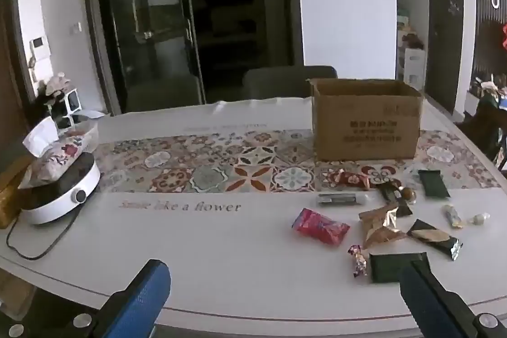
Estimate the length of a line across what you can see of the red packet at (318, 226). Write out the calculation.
Physical size ≈ 7.8 cm
Edge pixels: (296, 218), (343, 236)
Size in the image = √((343 − 296)² + (236 − 218)²) = 50 px
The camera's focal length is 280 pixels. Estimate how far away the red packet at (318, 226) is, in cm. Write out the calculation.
Distance from the camera = focal length × physical size / size in the image = 280 × 7.8 / 50 = 43.7 cm
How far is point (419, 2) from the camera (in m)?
3.027
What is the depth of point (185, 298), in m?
0.341
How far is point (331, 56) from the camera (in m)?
1.586
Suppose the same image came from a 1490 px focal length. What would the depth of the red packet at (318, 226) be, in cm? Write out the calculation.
Distance from the camera = focal length × physical size / size in the image = 1490 × 7.8 / 50 = 232.4 cm
